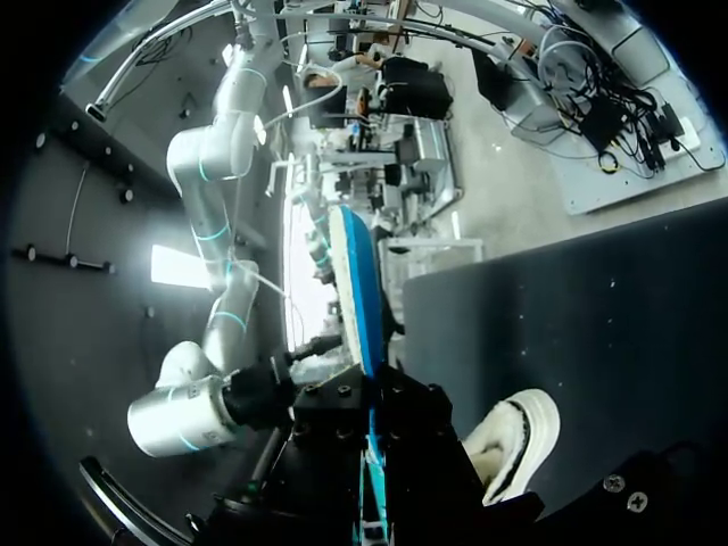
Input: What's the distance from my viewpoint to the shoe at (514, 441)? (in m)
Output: 0.160
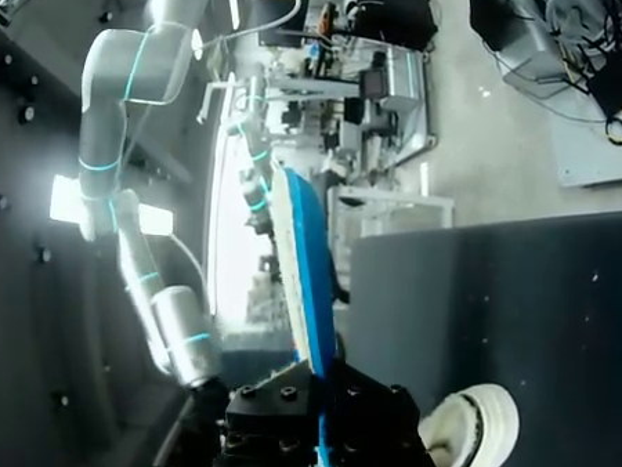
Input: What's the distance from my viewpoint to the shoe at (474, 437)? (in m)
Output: 0.162
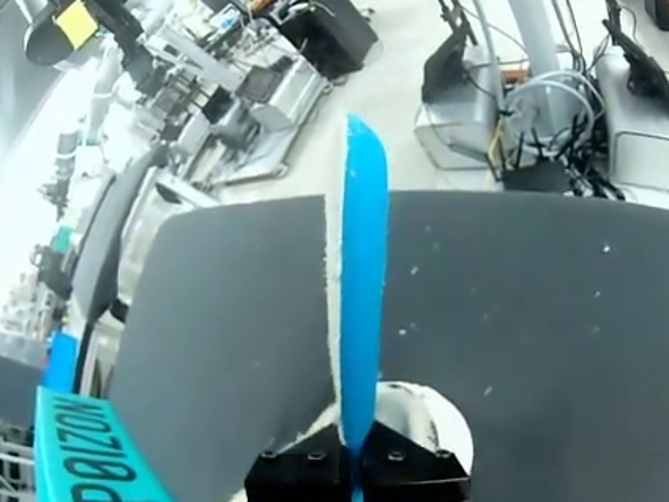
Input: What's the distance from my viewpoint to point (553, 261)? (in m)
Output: 0.164
